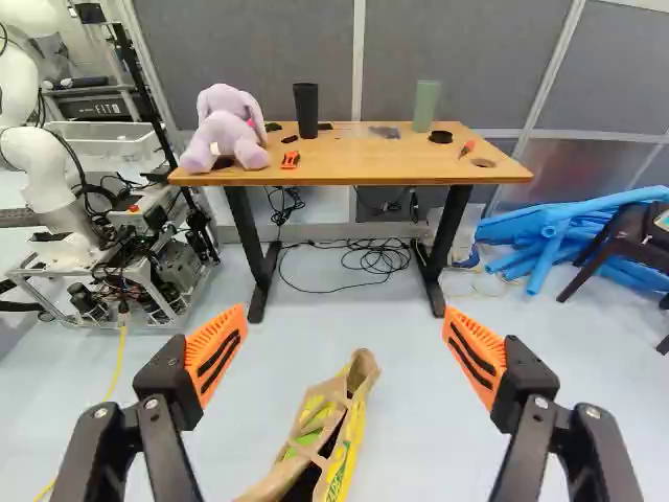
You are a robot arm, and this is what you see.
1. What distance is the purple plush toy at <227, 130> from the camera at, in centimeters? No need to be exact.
About 67 cm
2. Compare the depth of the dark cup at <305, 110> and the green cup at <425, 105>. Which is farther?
The green cup
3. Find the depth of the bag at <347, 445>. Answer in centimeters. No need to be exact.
About 61 cm
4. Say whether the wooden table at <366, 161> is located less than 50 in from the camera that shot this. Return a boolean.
True
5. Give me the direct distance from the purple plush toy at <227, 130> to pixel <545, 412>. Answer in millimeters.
About 809 mm
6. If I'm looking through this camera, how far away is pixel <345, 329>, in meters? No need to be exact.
About 1.13 m
